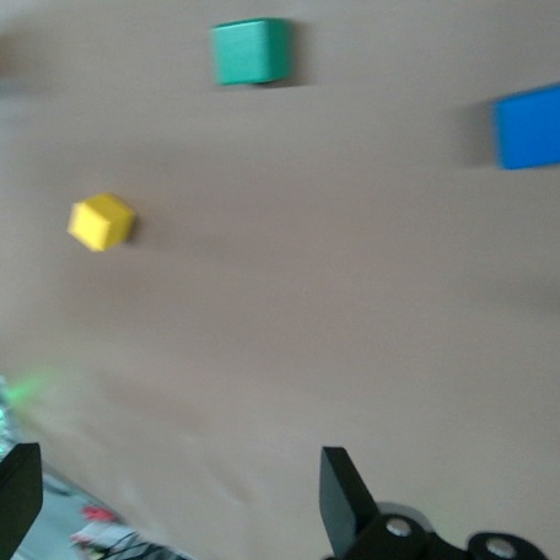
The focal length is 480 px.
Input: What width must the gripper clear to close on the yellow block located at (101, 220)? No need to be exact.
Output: About 8 centimeters.
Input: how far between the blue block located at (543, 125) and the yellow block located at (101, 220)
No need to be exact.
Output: Roughly 45 centimeters in a straight line.
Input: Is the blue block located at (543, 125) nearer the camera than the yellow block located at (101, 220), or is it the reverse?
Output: The blue block, by the look of it.
